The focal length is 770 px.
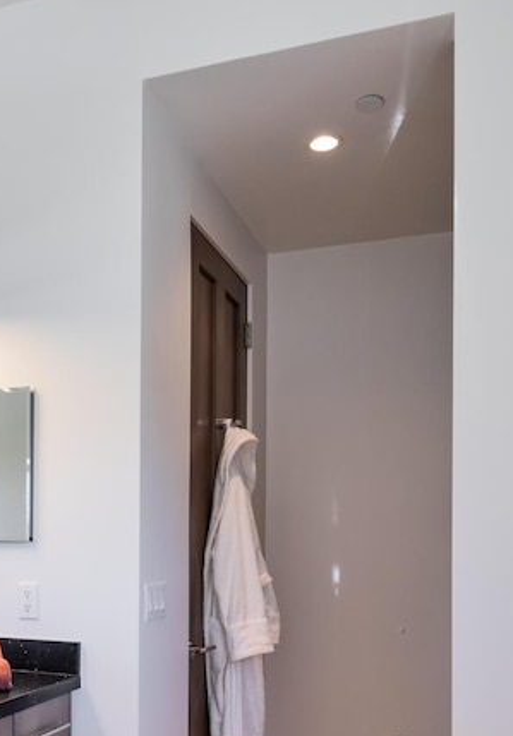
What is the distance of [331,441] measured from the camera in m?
3.66

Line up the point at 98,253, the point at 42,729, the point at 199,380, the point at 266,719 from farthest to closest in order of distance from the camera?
the point at 266,719 > the point at 199,380 > the point at 98,253 > the point at 42,729

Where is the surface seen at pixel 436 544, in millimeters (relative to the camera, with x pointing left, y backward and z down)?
(-793, -3392, 787)

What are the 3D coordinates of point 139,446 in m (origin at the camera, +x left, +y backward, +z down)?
(0.35, -2.27, 0.24)

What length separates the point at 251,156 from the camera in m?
2.95

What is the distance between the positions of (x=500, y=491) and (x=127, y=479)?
103 cm

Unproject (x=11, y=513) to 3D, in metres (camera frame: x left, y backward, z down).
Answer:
(0.78, -2.35, 0.46)

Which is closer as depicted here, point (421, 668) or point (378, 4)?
point (378, 4)

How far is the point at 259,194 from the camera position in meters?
3.24

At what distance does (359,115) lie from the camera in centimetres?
269

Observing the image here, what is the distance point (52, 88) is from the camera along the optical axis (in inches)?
103

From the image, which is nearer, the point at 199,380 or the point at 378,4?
the point at 378,4

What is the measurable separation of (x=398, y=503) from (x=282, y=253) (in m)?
1.31

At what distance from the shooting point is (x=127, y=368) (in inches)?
91.6

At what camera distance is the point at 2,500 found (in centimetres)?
237

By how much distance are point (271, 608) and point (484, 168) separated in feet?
5.46

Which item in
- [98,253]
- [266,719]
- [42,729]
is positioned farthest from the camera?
[266,719]

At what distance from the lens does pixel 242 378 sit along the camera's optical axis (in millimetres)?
3447

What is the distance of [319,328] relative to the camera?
3.78 m

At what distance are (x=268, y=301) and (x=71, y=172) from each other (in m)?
1.52

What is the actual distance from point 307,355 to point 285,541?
0.88m

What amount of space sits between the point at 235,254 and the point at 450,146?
940mm
